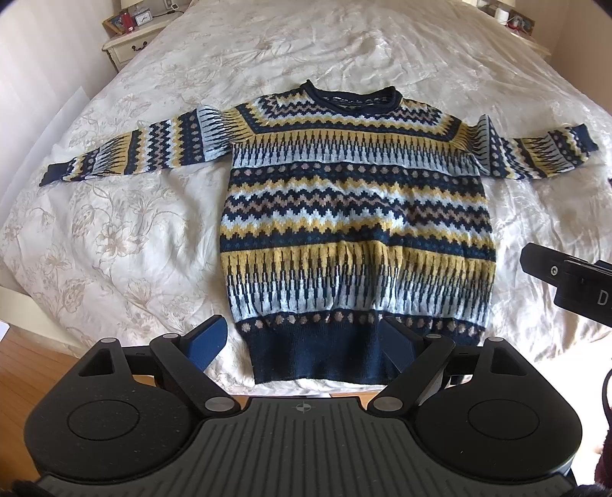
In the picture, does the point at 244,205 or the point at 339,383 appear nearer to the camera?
the point at 339,383

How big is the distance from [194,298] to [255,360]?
4.43 inches

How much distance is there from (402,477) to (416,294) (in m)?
0.33

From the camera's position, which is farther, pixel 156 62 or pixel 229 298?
pixel 156 62

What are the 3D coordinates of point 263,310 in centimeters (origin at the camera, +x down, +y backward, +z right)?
(6.9, -34.2, -4.8)

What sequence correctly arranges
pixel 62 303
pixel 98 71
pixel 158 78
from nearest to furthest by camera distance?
pixel 62 303 → pixel 158 78 → pixel 98 71

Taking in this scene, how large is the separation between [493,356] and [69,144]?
78.2cm

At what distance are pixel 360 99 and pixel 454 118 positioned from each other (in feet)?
0.66

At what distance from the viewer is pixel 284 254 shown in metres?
0.35

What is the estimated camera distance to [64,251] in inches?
13.97

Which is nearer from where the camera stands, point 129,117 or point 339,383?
point 339,383

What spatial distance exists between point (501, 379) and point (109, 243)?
45.9 cm

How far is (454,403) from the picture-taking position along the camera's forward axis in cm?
5.6

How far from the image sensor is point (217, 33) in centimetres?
70.8

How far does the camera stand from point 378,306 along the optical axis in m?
0.33

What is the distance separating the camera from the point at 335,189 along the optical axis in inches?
15.03

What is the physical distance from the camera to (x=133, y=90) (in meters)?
0.55

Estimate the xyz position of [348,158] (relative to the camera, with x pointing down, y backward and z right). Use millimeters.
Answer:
(-148, -416, 70)

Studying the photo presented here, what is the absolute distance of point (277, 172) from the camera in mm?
406

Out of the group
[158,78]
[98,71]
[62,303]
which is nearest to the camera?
[62,303]

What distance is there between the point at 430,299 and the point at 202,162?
40.7 centimetres

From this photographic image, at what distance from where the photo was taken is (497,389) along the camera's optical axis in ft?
0.19

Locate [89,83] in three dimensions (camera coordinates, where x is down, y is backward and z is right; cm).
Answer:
(-105.9, -113.3, -132.0)
